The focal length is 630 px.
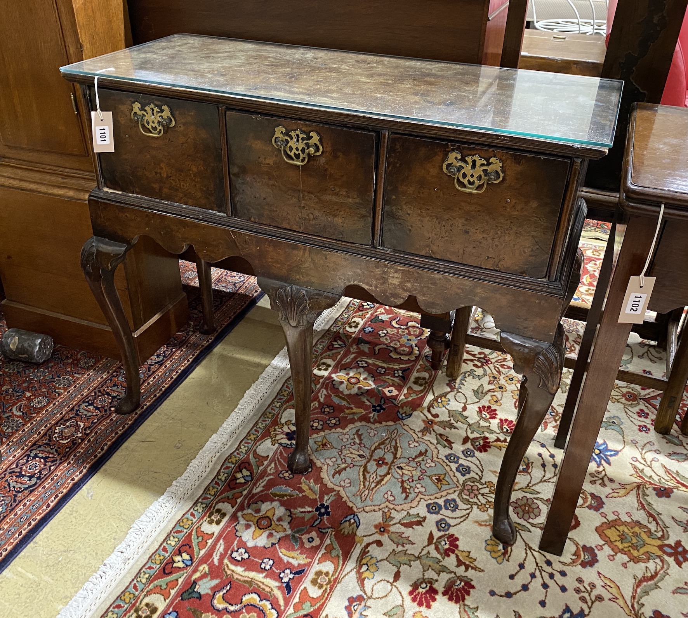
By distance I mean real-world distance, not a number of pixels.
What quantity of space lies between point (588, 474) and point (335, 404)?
2.49ft

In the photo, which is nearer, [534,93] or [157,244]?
[534,93]

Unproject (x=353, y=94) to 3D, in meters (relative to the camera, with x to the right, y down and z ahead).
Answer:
(0.02, -0.44, 1.27)

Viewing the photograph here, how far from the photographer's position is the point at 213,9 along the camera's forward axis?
1.77 meters

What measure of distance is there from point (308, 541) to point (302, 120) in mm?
985

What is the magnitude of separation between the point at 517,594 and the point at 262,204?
1049 millimetres

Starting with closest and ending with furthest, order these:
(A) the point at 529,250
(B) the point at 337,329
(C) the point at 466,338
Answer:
(A) the point at 529,250, (C) the point at 466,338, (B) the point at 337,329

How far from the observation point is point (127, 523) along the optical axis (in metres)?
1.57

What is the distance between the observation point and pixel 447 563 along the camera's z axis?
1.49 m

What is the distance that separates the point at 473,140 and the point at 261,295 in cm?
155

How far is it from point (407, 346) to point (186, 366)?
2.55ft

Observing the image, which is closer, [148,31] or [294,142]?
[294,142]

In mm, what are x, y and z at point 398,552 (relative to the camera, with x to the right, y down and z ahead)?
(131, 587, 1506)

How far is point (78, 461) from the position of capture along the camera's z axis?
1.76 m

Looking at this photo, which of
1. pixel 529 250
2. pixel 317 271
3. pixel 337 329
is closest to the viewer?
pixel 529 250

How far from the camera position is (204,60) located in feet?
4.96

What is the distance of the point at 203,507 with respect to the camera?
5.30 ft

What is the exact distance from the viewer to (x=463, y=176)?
45.1 inches

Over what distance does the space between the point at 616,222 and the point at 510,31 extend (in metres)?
0.70

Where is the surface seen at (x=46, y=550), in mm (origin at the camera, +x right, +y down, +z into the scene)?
(-716, 581, 1504)

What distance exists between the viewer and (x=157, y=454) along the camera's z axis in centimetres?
178

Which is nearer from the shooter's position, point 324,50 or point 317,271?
point 317,271

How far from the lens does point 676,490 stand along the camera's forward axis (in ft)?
5.57
